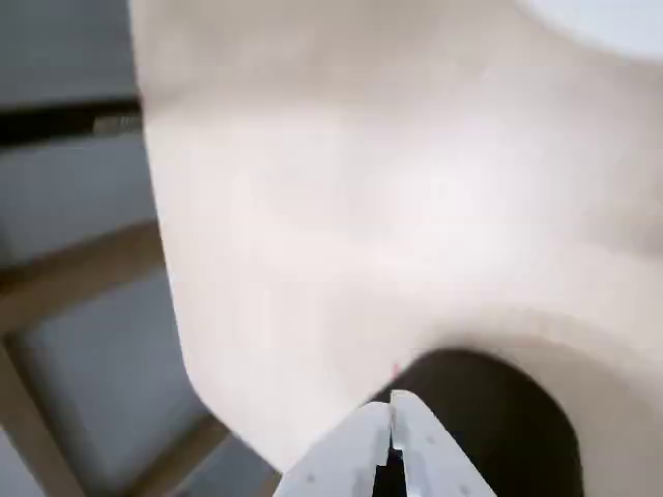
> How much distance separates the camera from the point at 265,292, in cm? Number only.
31.1
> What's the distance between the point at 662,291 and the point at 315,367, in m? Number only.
0.224
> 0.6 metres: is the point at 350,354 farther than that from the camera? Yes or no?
no
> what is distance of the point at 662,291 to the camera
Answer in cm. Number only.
14.8
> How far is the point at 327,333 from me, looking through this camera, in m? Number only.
0.283
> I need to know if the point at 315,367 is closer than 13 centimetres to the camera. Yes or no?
no
